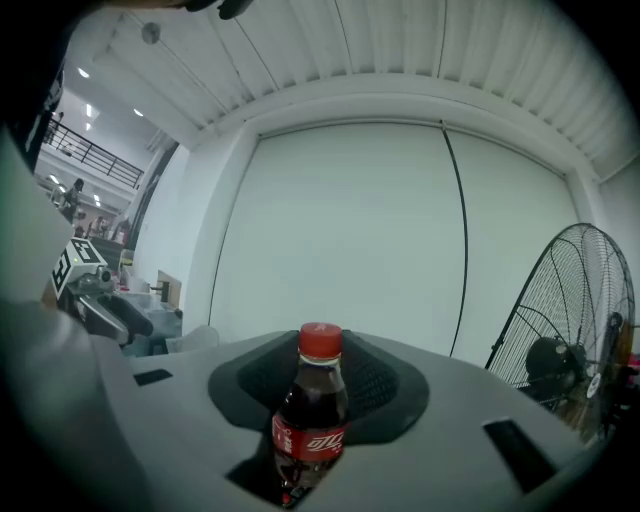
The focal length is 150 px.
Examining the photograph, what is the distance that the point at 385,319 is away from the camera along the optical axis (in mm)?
722

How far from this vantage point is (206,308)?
1.03 meters

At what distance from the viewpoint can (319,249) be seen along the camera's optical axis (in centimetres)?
89.4

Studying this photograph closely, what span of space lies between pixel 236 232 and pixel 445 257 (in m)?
1.44

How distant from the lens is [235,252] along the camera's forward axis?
108.0 centimetres

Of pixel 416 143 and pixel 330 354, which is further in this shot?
pixel 416 143

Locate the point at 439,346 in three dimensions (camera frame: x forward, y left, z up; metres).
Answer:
(0.608, -0.631, -0.480)

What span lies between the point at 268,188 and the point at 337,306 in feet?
3.33

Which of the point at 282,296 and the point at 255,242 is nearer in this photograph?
the point at 282,296

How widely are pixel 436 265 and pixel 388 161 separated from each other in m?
0.74

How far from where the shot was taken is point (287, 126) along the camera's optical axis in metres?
1.18

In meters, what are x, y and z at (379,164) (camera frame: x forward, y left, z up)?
(0.896, -0.398, 0.626)

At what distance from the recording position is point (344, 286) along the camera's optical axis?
0.81 meters

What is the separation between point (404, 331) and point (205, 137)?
281.3 centimetres

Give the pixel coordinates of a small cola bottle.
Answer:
[311,422]

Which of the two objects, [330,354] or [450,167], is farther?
[450,167]

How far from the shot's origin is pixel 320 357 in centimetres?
9.6

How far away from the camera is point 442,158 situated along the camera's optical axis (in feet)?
2.55
